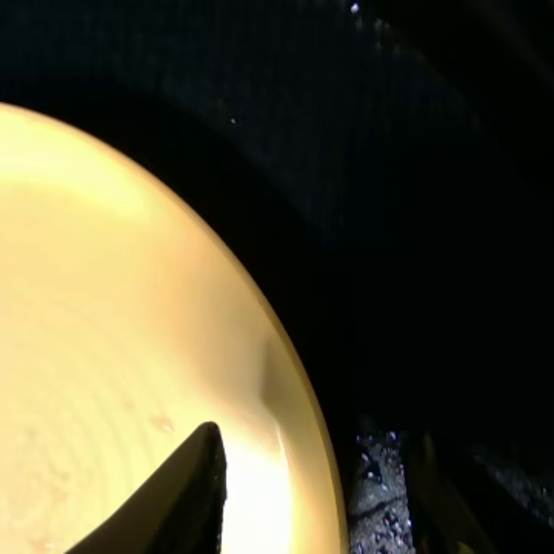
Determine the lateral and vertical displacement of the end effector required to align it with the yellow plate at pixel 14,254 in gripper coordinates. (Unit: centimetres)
In the gripper's frame, pointing the fingers straight at the yellow plate at pixel 14,254 calls for a shift of 7.2 centimetres to the left and 2.4 centimetres up.
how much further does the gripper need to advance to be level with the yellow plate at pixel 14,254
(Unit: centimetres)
It's 4.3 centimetres.
